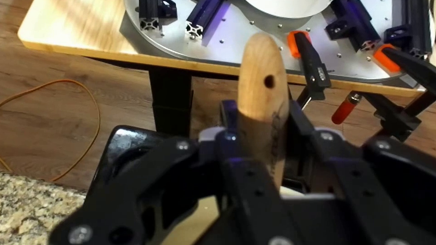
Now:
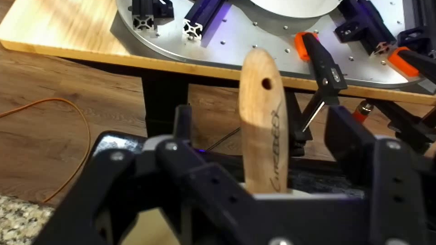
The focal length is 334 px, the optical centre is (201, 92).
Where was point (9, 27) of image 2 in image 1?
[29, 29]
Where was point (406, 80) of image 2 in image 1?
[388, 75]
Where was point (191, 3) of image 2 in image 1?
[193, 4]
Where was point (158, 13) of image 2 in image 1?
[162, 14]
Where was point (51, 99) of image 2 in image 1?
[62, 80]
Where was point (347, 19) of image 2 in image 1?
[338, 17]
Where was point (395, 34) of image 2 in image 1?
[380, 32]
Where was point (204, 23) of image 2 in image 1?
[205, 24]
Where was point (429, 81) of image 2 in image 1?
[409, 76]
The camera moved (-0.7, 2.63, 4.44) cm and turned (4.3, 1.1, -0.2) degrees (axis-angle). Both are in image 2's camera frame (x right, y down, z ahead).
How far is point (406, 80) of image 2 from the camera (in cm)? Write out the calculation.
In image 1: (388, 75)
Lens distortion: small
Corrected for the turn = (388, 75) rotated by (-4.3, -1.1, 0.2) degrees = (380, 101)
Disparity in x = 380 - 406 = -26 px
Pixels from centre = 380 - 201 = 179 px
Depth = (focal length · move right - pixels from centre · move ahead) / disparity = (334 · (-0.7) - 179 · 4.44) / (-26) = (-233.8 - 794.76) / (-26) = -1028.56 / (-26) = 39.6 cm
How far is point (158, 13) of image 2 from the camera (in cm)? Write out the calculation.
In image 1: (162, 14)
Lens distortion: small
Corrected for the turn = (162, 14) rotated by (-4.3, -1.1, 0.2) degrees = (156, 40)
Disparity in y = 40 - 13 = 27 px
Pixels from centre = 40 - 92 = -52 px
Depth = (focal length · move down - pixels from centre · move ahead) / disparity = (334 · 2.63 - (-52) · 4.44) / 27 = (878.42 - (-230.88)) / 27 = 1109.3 / 27 = 41.1 cm
